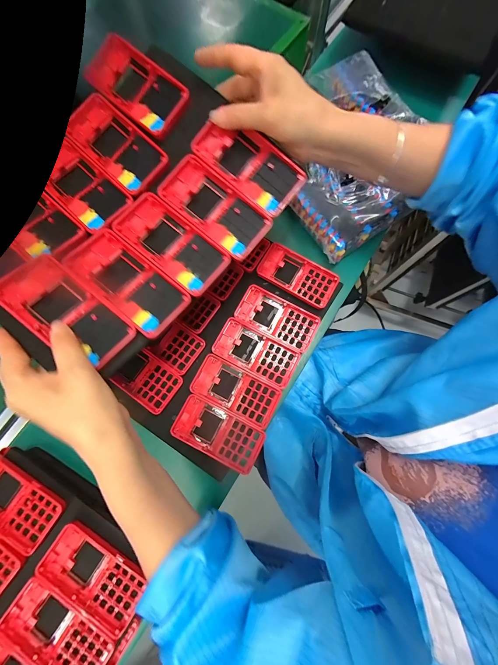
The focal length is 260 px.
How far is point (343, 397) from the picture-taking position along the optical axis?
1.206ft

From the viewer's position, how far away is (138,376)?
1.250ft

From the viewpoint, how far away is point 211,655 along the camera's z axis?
0.198m

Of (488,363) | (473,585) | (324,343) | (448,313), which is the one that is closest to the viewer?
(473,585)

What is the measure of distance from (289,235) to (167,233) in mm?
224

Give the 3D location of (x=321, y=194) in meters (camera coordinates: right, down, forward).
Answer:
(0.116, -0.221, 0.411)

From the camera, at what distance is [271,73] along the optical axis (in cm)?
25.2

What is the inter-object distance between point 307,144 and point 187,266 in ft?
0.607

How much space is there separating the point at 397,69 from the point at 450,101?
0.139m

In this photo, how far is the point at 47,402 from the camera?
0.201 m

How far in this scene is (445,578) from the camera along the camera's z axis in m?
0.145

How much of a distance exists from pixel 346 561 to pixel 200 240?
32.8cm

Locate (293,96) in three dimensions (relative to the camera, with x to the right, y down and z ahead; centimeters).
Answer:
(4.4, -23.4, 25.5)

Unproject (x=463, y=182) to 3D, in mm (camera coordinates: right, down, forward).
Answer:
(239, -168, 287)

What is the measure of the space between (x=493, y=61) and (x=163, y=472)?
3.312ft

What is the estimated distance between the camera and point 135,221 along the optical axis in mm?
295

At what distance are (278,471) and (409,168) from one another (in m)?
0.458

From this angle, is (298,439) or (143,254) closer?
(143,254)

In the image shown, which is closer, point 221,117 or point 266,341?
point 221,117

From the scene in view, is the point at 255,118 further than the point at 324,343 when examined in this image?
No

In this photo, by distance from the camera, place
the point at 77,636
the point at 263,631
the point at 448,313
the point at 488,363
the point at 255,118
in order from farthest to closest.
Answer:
the point at 448,313 > the point at 77,636 > the point at 255,118 > the point at 488,363 > the point at 263,631

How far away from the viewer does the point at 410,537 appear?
0.163 metres

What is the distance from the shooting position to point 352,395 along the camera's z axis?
362 millimetres
